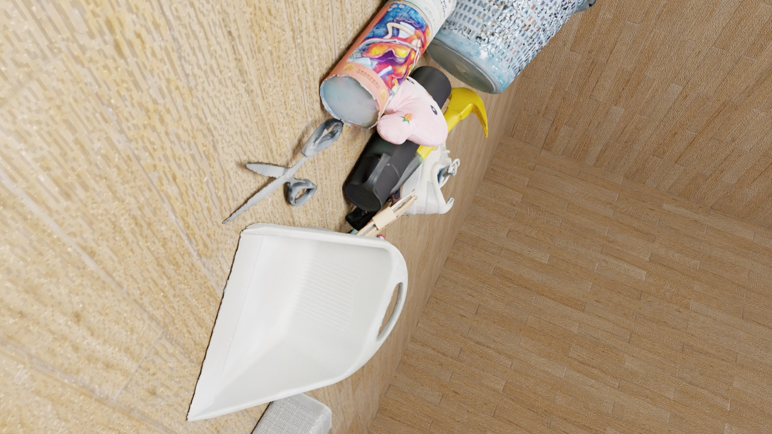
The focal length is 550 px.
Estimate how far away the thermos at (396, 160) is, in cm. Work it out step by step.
Edges: (444, 73), (357, 207)
Physical span across the view ~ 23.1 cm
Apparent span = sqrt((444 - 357)**2 + (207 - 73)**2) = 160 px
Distance = focal length * physical span / apparent span = 550 * 23.1 / 160 = 79.4 cm
